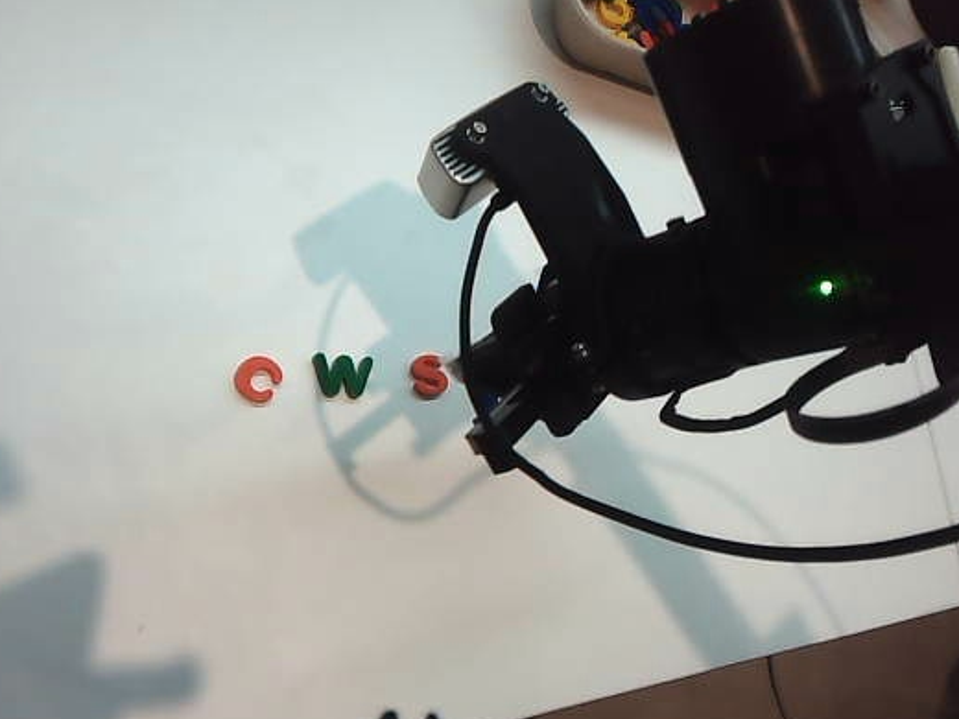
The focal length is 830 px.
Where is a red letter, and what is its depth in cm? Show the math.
Location: (255, 365)
Opposite edges: (244, 398), (270, 359)
Span in pixels = √((270 - 244)² + (398 - 359)²) = 47 px
Real span ≈ 2.4 cm
Depth = focal length × real span / span in pixels = 830 × 2.4 / 47 = 42.4 cm
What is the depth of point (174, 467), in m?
0.416
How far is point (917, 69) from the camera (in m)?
0.235
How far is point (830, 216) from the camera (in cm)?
24.1
